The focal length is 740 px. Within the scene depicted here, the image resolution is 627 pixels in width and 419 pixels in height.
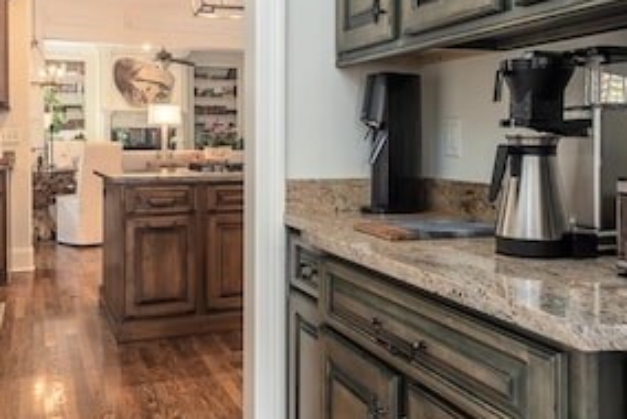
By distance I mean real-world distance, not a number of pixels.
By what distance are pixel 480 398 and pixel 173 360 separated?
284 centimetres

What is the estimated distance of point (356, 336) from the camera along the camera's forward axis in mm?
1518

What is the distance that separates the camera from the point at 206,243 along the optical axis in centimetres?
417

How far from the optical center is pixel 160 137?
1276cm

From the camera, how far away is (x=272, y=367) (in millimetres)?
2170

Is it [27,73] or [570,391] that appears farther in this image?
[27,73]

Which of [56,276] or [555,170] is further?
[56,276]

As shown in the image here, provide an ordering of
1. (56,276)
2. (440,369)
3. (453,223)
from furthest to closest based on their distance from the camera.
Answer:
1. (56,276)
2. (453,223)
3. (440,369)

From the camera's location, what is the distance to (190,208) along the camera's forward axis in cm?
410

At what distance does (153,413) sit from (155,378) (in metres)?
0.47

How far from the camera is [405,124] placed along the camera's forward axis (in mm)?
2203

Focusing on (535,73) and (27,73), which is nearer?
(535,73)

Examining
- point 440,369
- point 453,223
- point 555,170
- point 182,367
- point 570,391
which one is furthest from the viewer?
point 182,367

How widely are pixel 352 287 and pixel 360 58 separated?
0.81 m

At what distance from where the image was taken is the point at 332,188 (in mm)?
2225

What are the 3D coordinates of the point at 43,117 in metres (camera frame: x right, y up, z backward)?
(-4.43, 1.50, -11.90)

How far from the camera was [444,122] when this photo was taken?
2289mm

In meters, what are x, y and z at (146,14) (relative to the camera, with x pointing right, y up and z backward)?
(-2.17, 2.54, -9.48)

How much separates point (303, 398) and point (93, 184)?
20.4 feet

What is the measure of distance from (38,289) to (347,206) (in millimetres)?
3964

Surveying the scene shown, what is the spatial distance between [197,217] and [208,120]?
30.7 ft

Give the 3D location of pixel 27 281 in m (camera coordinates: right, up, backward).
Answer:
(-2.29, -0.57, -5.83)

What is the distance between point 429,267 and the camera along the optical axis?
1.27 m
